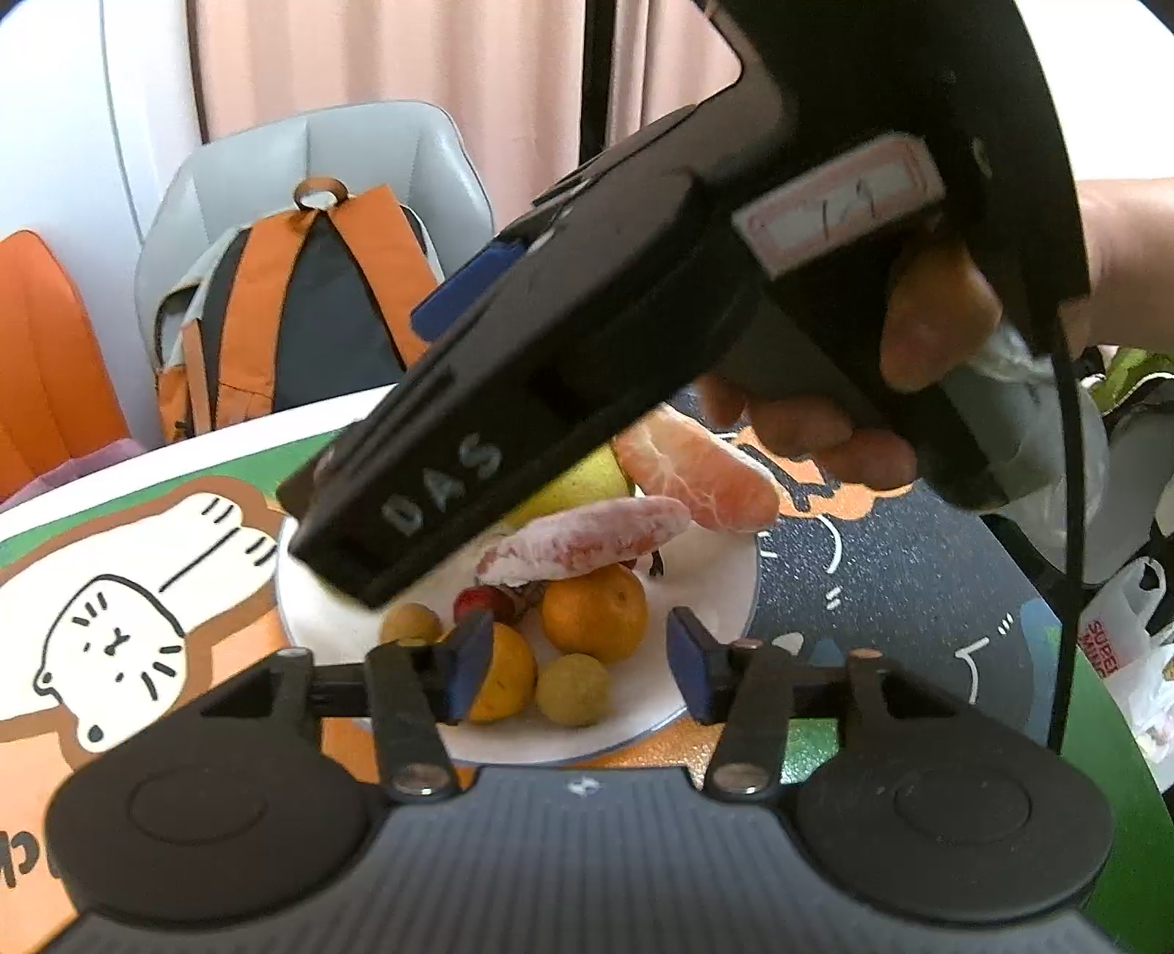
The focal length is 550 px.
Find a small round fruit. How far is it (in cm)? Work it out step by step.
Position in the image: (573, 690)
Edge pixels: (536, 690), (612, 690)
Span in the image = 612 - 536 = 76 px
Actual span ≈ 2.7 cm
Depth = focal length · actual span / span in the image = 550 · 2.7 / 76 = 19.5 cm
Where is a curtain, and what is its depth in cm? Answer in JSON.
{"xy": [382, 66], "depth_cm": 91.4}
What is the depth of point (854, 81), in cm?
4.9
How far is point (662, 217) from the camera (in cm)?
6.3
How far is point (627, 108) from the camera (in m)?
1.176
